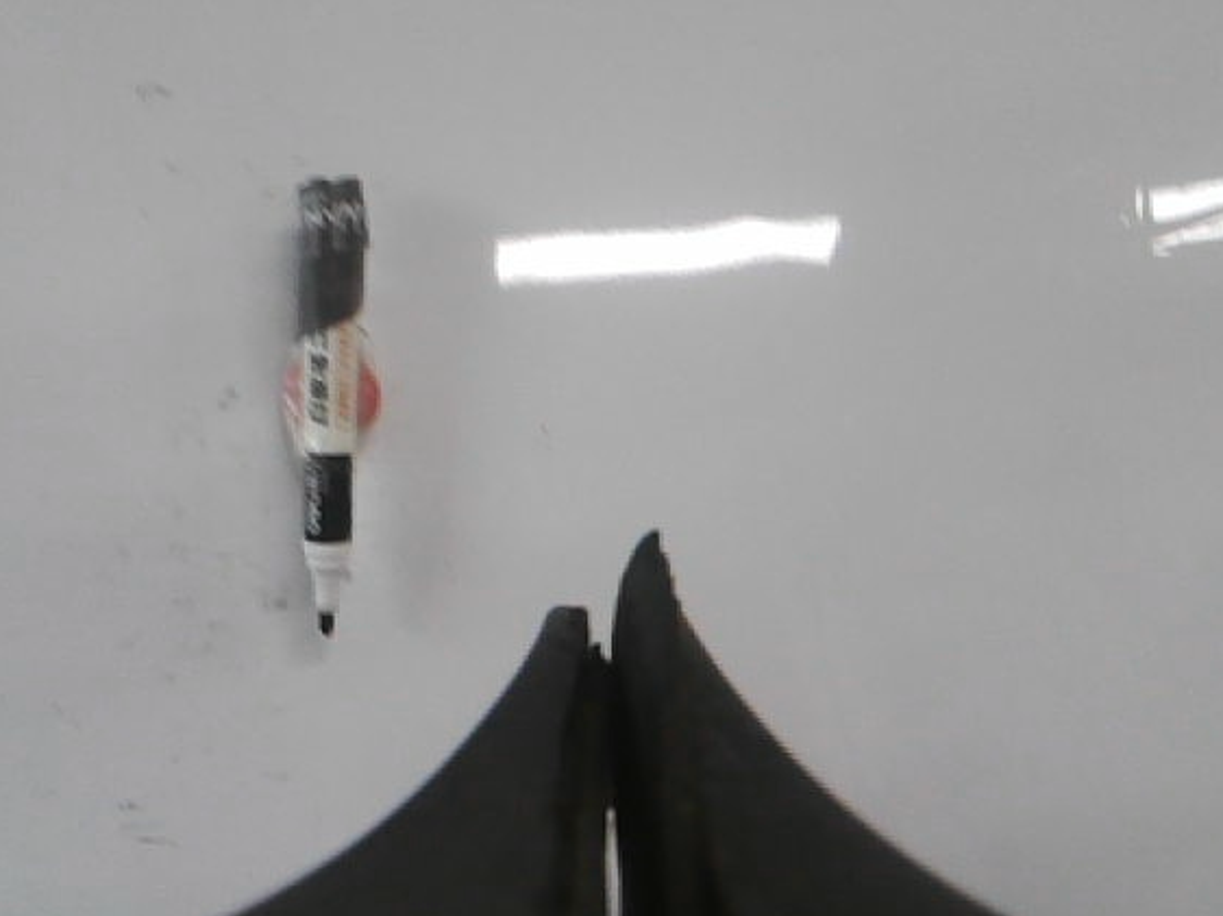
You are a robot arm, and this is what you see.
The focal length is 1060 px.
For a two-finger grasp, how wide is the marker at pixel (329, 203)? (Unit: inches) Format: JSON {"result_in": 0.6}
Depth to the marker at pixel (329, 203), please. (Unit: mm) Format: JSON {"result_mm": 313}
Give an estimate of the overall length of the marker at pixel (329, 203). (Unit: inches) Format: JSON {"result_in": 5.5}
